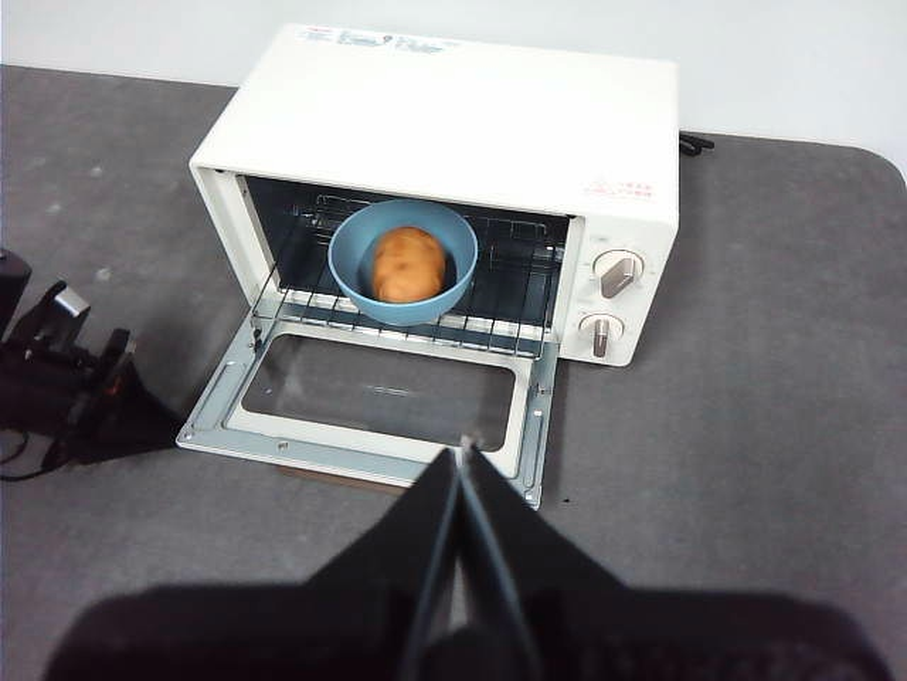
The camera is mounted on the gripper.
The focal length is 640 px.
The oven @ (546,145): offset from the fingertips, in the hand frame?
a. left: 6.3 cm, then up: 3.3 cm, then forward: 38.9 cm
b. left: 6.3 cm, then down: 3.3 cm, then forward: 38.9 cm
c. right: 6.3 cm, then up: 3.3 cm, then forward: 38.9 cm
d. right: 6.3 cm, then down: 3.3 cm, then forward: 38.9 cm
c
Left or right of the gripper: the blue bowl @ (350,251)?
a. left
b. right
a
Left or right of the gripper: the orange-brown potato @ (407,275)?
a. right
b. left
b
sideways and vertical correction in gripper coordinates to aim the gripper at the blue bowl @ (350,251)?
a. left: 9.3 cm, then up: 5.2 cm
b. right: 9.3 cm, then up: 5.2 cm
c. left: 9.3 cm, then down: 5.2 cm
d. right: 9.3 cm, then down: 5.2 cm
c
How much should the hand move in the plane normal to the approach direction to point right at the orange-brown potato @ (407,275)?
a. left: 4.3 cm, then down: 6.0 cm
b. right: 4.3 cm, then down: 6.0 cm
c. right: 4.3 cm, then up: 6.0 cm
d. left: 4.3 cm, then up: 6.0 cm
a
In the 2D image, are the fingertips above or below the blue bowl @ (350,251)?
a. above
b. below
b
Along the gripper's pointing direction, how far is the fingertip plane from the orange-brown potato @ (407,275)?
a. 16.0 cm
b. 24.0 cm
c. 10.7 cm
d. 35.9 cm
d
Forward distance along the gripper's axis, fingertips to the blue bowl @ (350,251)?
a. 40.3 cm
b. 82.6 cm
a
